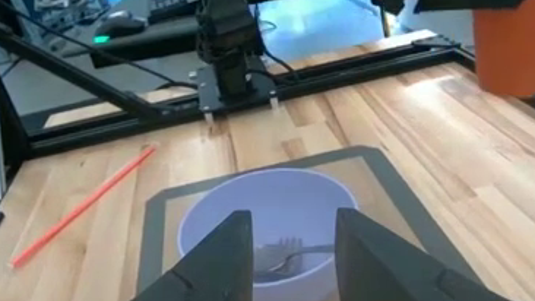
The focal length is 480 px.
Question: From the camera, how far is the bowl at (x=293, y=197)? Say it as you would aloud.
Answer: forty-five centimetres

